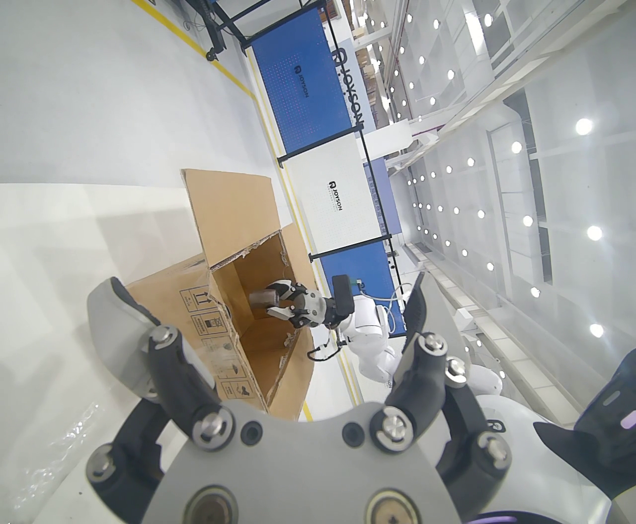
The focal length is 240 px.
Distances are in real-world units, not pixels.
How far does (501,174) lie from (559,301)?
2.61 metres

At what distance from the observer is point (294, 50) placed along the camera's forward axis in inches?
111.05

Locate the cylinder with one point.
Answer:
[262, 297]

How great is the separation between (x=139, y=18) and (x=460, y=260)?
296.45 inches

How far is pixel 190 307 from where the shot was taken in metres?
0.32

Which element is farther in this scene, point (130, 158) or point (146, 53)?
point (146, 53)

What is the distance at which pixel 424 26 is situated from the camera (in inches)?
182.39

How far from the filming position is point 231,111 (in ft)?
7.44

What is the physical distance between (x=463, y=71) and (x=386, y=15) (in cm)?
202.6

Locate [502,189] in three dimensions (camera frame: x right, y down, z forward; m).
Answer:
(4.039, -1.571, 4.640)

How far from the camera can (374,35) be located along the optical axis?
4.46 meters

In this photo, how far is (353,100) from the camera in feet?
9.54

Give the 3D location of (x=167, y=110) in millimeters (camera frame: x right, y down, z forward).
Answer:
(-836, -955, 1403)

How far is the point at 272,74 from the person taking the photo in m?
2.97

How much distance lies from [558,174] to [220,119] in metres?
4.95

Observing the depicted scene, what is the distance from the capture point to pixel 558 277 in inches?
151.33

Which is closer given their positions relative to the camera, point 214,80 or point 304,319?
point 304,319

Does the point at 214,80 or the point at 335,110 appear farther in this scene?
the point at 335,110
